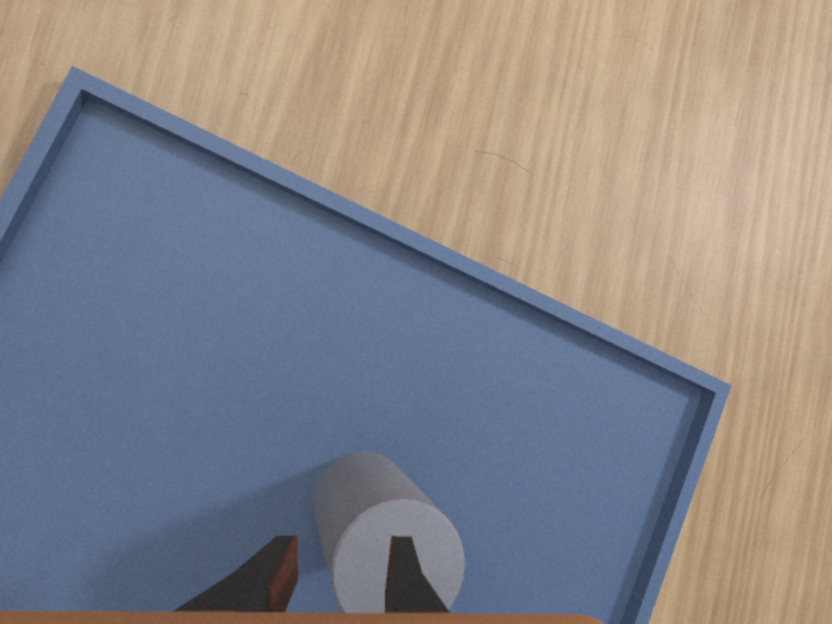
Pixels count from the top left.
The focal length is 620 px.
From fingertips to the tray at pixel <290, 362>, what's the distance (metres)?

0.110m

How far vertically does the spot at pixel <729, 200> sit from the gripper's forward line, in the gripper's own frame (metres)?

up by 0.101m

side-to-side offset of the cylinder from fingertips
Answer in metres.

right by 0.003m

